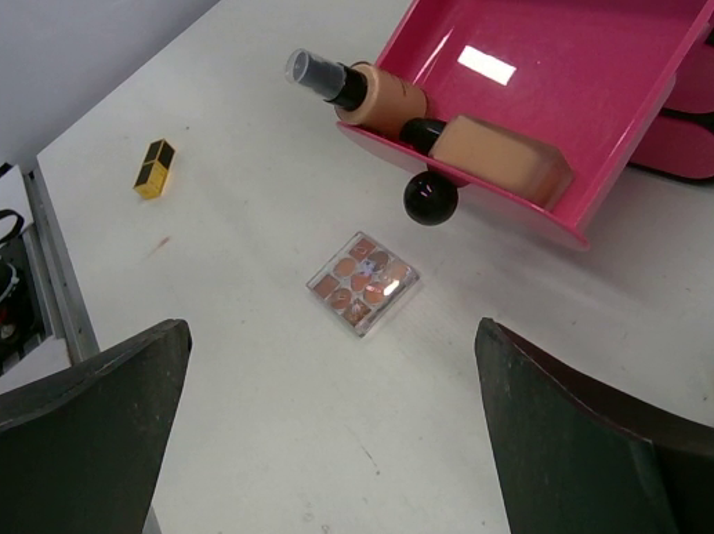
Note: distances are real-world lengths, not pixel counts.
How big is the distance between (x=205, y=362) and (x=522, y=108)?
12.66 inches

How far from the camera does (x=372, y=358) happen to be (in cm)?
39.5

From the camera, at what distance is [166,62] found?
0.825 m

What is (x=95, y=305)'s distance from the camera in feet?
1.869

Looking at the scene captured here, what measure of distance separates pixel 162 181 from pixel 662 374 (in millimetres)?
543

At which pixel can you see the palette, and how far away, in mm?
[362,283], 429 mm

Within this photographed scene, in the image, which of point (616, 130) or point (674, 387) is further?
point (674, 387)

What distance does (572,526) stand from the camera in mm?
87

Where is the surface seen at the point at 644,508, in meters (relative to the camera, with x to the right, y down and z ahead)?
(0.035, 0.030, 0.066)

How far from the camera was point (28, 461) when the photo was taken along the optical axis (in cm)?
7.6

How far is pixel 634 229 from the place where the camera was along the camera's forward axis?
363mm

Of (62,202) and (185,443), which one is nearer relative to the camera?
(185,443)

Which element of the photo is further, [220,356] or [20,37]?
[20,37]

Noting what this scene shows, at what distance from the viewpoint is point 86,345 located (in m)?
0.543

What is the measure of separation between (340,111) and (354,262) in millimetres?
152

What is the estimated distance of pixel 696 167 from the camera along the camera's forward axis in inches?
13.54

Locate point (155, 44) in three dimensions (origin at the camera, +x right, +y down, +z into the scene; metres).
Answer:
(-0.328, -0.362, 0.876)

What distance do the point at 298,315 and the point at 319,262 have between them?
0.051m
